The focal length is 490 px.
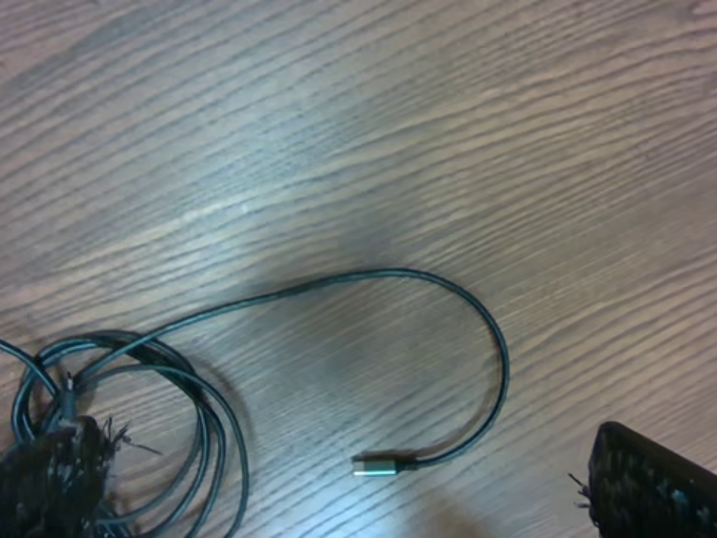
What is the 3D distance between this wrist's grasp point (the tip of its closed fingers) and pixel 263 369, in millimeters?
226

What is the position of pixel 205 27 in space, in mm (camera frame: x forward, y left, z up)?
(285, 91, 143)

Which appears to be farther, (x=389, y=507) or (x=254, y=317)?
(x=389, y=507)

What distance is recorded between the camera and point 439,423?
13.06 inches

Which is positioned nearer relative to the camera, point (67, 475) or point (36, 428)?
point (67, 475)

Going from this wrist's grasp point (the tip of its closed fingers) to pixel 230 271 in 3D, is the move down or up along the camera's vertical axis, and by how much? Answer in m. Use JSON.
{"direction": "up", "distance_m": 0.033}

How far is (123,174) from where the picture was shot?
0.287 meters

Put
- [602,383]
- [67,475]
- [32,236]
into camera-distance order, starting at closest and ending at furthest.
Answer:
[67,475]
[32,236]
[602,383]

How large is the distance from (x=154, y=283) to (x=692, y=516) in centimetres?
28.7

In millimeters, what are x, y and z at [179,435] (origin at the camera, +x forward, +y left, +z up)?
(308, 114, -106)

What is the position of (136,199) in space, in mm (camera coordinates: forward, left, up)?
(289, 133, 42)

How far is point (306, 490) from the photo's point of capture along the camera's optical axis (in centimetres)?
32.4

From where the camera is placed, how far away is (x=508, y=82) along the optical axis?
1.028 ft

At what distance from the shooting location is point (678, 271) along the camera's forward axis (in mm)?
345

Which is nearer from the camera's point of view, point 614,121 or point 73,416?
point 73,416

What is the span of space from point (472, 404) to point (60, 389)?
0.868ft

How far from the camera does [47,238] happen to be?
0.933ft

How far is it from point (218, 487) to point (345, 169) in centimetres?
21.9

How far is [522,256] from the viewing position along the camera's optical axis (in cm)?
32.7

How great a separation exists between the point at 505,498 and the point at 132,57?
14.89 inches

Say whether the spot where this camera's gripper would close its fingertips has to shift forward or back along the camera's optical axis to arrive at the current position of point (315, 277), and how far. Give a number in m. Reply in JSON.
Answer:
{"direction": "forward", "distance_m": 0.214}

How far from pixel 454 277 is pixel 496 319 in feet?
0.138

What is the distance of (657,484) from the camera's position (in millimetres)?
74

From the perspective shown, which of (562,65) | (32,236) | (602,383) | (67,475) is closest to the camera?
(67,475)

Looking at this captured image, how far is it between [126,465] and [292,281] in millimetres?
157

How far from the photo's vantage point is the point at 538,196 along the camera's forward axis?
32.4cm

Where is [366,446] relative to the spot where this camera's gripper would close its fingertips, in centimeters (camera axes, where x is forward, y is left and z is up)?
(23.1, -0.6, -8.5)
